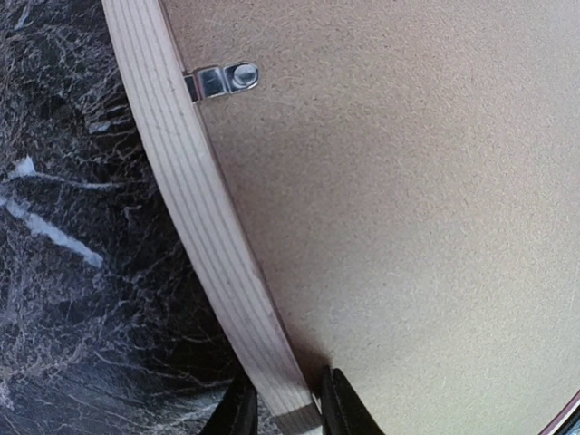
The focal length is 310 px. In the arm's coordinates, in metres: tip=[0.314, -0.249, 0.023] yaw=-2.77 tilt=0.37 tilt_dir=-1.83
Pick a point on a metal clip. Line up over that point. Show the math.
Metal clip: at (222, 80)
Going straight down, the gripper lands at: (289, 383)
Offset right in the image ≈ -0.017 m
Offset up in the image ≈ 0.094 m
Image right, in the arm's axes = (cos(yaw), sin(yaw)) = (cos(-2.77), sin(-2.77)) = (-0.932, -0.363)
Image up, in the arm's axes = (-sin(yaw), cos(yaw)) = (0.363, -0.932)
Move = offset right · image right + offset up · image up = -0.017 · (-0.932, -0.363) + 0.094 · (0.363, -0.932) = (0.050, -0.081) m
Target = tip + move = (0.314, -0.249) + (0.050, -0.081) = (0.364, -0.330) m
Distance to move = √(0.050² + (-0.081)²) = 0.095 m
Lined up already (within 0.02 m)? 0.095 ≥ 0.02, so no
